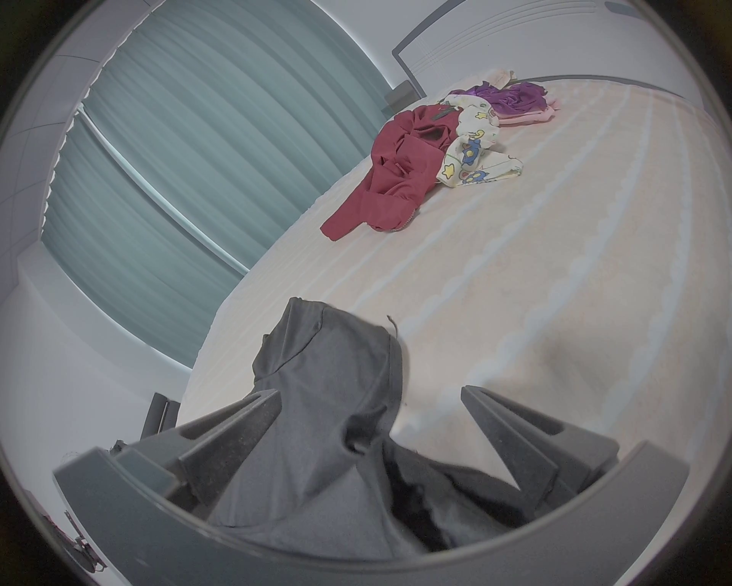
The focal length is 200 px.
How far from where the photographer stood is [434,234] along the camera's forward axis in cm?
23.8

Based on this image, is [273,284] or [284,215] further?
[284,215]

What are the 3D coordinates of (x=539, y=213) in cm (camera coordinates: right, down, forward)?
(17.7, -8.1, 15.2)

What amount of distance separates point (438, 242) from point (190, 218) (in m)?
1.757

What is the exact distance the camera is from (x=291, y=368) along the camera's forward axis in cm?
24.7

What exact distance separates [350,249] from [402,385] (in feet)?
0.885

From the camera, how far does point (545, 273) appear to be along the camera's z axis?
0.125 meters

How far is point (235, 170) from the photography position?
1.095 m

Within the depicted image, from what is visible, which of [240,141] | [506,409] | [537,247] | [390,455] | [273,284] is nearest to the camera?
[506,409]

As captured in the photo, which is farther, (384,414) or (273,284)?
(273,284)

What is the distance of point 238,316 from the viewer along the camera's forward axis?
0.675 meters

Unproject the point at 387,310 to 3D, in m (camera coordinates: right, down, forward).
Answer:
(0.025, 0.019, 0.215)

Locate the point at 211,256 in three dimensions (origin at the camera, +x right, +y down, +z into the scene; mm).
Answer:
(-1252, -296, 1343)

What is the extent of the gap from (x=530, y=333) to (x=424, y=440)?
10.7 centimetres

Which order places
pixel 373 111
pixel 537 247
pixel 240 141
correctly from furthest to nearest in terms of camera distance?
pixel 373 111 → pixel 240 141 → pixel 537 247

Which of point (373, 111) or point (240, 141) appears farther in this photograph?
point (373, 111)

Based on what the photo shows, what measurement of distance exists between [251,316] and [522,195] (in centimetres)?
66.4

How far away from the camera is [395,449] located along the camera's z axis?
0.391 ft

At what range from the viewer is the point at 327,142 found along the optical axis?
1.195 meters

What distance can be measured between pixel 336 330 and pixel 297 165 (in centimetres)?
143.8

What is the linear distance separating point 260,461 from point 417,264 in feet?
1.031

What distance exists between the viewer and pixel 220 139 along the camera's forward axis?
0.940 metres

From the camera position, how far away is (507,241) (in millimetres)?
164
